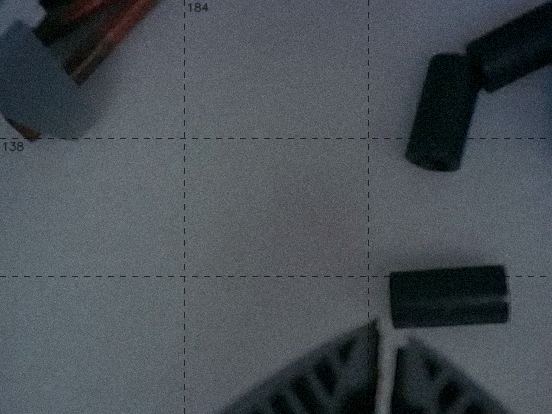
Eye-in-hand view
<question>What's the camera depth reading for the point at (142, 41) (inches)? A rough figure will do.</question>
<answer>10</answer>
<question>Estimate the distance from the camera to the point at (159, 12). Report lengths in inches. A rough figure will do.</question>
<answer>10</answer>
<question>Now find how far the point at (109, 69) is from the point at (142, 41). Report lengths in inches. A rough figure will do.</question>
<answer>1</answer>
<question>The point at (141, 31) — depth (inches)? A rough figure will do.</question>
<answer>10</answer>
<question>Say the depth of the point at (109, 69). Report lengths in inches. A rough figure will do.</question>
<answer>10</answer>
